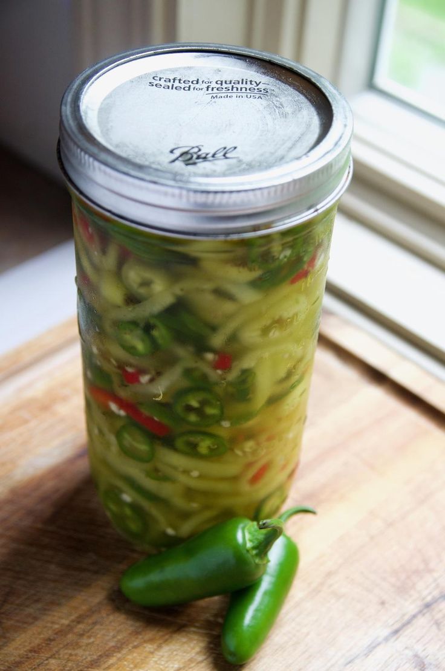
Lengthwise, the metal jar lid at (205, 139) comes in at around nine centimetres.
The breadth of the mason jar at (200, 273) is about eight centimetres.
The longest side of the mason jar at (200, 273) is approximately sixteen centimetres.
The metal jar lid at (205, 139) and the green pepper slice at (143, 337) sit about seven centimetres from each other.
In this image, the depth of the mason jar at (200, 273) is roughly forty-four centimetres.
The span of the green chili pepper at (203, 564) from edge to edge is two centimetres.
